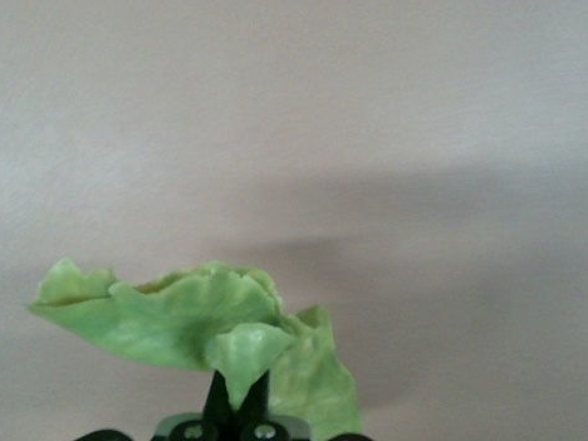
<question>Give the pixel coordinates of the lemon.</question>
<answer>Not visible.</answer>
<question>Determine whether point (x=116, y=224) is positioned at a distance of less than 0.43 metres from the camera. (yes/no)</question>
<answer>Yes.</answer>
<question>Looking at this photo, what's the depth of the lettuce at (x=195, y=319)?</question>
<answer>About 0.135 metres.</answer>
